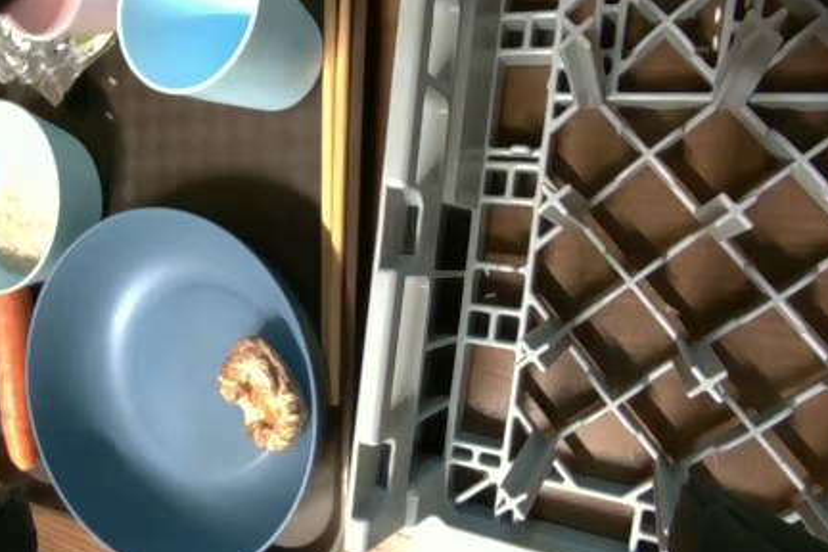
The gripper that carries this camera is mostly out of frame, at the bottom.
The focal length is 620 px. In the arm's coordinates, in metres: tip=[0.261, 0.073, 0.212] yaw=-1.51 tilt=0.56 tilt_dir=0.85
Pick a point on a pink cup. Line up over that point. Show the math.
Pink cup: pixel (68, 4)
Spot straight below the gripper: (541, 368)
Gap right in the image: about -0.207 m
Gap up in the image: about 0.168 m
Image right, in the arm's axes = (cos(yaw), sin(yaw)) = (cos(-1.51), sin(-1.51)) = (0.061, -0.998)
Image up, in the arm's axes = (-sin(yaw), cos(yaw)) = (0.998, 0.061)
Move = gap right * image right + gap up * image up = -0.207 * (0.061, -0.998) + 0.168 * (0.998, 0.061) = (0.155, 0.217) m
New position = tip + move = (0.261, 0.073) + (0.155, 0.217) = (0.416, 0.290) m
Distance to move = sqrt(0.155^2 + 0.217^2) = 0.267 m
Lined up to begin with (within 0.02 m)? 0.267 >= 0.02, so no
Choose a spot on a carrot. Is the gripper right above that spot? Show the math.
Carrot: pixel (8, 307)
Spot straight below the gripper: (541, 368)
Gap right in the image: about -0.344 m
Gap up in the image: about 0.020 m
Image right, in the arm's axes = (cos(yaw), sin(yaw)) = (cos(-1.51), sin(-1.51)) = (0.061, -0.998)
Image up, in the arm's axes = (-sin(yaw), cos(yaw)) = (0.998, 0.061)
Move = gap right * image right + gap up * image up = -0.344 * (0.061, -0.998) + 0.020 * (0.998, 0.061) = (-0.001, 0.345) m
New position = tip + move = (0.261, 0.073) + (-0.001, 0.345) = (0.260, 0.418) m
Distance to move = sqrt((-0.001)^2 + 0.345^2) = 0.345 m
Lined up (within 0.02 m)? 0.345 >= 0.02, so no
